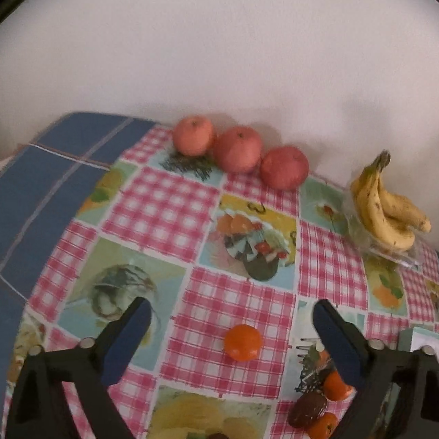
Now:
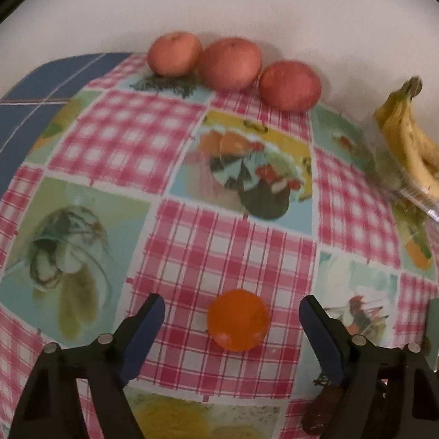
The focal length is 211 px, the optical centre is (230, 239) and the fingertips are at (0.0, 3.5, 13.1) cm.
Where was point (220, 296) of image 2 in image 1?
[231, 329]
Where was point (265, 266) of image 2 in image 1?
[260, 310]
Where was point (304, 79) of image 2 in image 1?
[294, 165]
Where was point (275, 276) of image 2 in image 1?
[266, 317]
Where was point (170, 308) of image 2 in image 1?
[199, 336]
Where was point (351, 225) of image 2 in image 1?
[324, 280]
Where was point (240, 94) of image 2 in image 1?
[245, 175]
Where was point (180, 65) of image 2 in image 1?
[199, 149]
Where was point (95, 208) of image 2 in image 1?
[145, 268]
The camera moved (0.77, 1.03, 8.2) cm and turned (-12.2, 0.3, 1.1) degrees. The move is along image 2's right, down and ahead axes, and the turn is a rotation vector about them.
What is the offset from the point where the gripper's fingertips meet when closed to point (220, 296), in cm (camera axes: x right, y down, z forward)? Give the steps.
Same point in image 1: (231, 329)
Lens distortion: too large to triangulate
Depth by eye ≈ 11.0 cm
Right of the camera = (x - centre x) · depth / focal length = (220 - 230) · 11.0 / 211 = -0.5 cm
Down from the camera = (y - centre y) · depth / focal length = (296 - 239) · 11.0 / 211 = 3.0 cm
From the fingertips = (right, down, depth) - fingertips = (-0.5, 3.0, 11.0) - (0.0, 3.5, 13.1) = (-0.5, -0.5, -2.1) cm
Between the fingers? yes
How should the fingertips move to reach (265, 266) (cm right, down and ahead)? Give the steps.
Same point in image 1: (260, 310)
Lens distortion: small
Without the rotation = (260, 310) rotated by (12.2, -0.3, -1.1) degrees = (258, 262)
Parallax in x = 258 - 265 = -7 px, too small to triangulate
Depth by eye ≈ 14.3 cm
Right of the camera = (x - centre x) · depth / focal length = (265 - 230) · 14.3 / 211 = 2.4 cm
Down from the camera = (y - centre y) · depth / focal length = (266 - 239) · 14.3 / 211 = 1.8 cm
From the fingertips = (right, down, depth) - fingertips = (2.4, 1.8, 14.3) - (0.0, 3.5, 13.1) = (2.4, -1.7, 1.2) cm
Between the fingers? no
